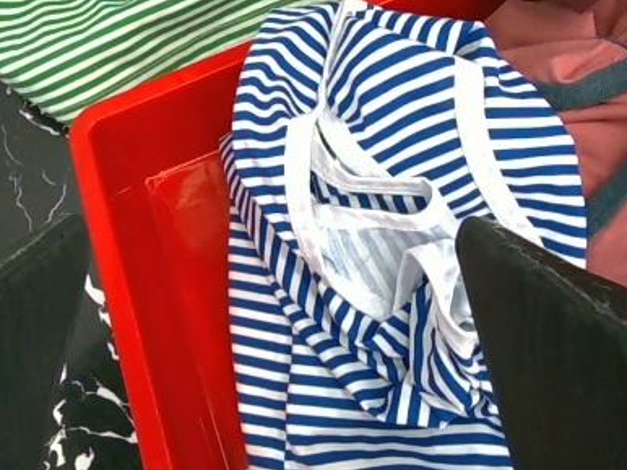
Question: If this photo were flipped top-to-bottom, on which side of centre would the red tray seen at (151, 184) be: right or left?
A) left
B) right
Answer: A

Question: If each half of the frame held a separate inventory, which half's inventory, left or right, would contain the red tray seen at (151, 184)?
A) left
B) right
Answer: A

